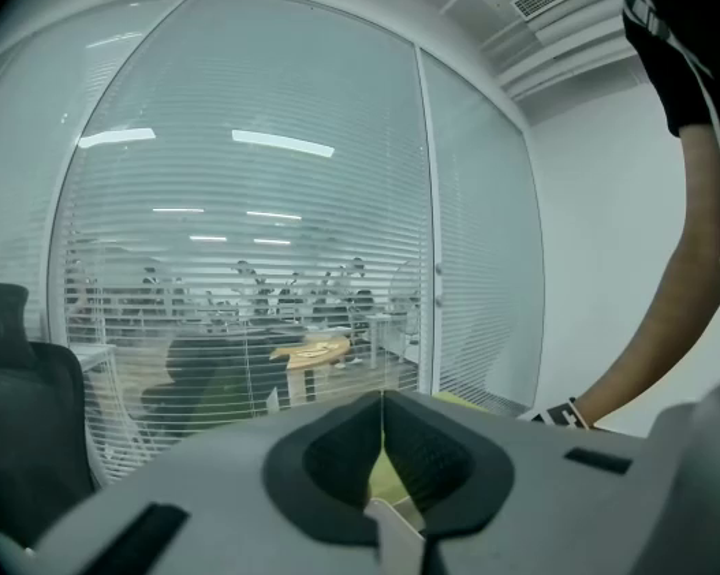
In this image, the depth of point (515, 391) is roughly 88 centimeters.
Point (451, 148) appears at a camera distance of 68 centimeters.
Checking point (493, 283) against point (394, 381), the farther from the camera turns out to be point (493, 283).
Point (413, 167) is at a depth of 60 centimeters.
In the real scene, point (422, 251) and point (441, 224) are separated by 13 centimeters, point to point.
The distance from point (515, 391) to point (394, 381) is 86 centimeters.
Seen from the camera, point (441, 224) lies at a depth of 64 centimeters.
